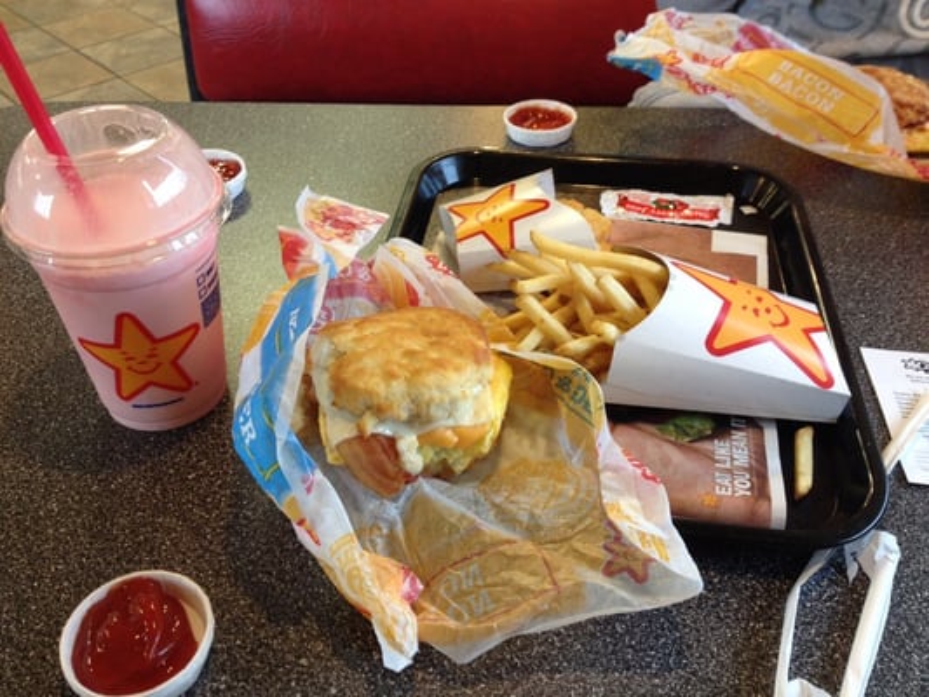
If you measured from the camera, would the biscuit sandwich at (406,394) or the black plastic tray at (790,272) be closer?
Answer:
biscuit sandwich
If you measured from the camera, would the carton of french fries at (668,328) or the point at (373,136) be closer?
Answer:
carton of french fries at (668,328)
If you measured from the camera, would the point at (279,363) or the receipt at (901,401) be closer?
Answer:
point at (279,363)
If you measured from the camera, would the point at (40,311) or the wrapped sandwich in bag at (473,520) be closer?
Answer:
wrapped sandwich in bag at (473,520)
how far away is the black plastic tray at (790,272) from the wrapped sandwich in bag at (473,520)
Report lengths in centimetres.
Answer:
31.6
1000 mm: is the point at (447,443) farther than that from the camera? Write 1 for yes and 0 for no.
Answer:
0
